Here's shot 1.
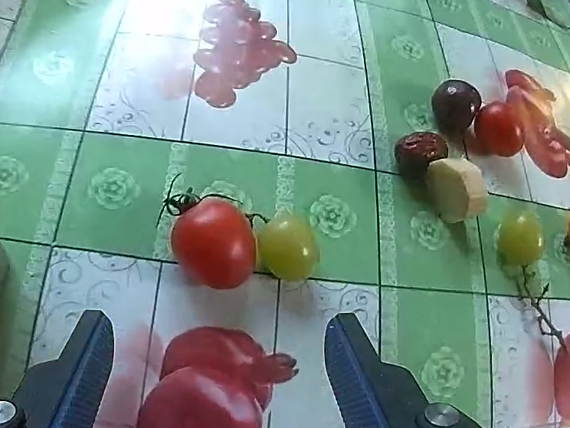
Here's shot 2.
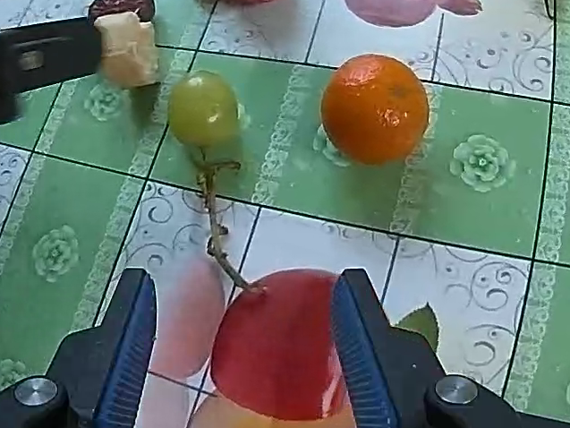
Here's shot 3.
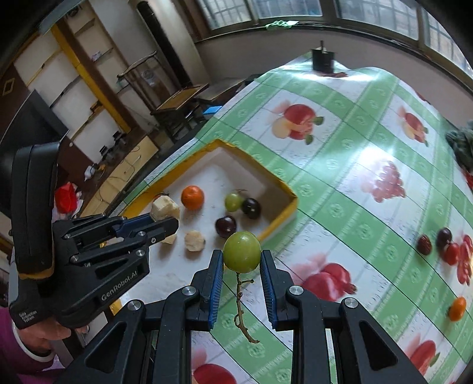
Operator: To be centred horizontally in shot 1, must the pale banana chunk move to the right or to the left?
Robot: Left
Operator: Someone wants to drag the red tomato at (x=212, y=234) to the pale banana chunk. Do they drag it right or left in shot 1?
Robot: Right
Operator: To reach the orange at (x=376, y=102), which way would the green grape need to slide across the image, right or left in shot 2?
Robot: Right
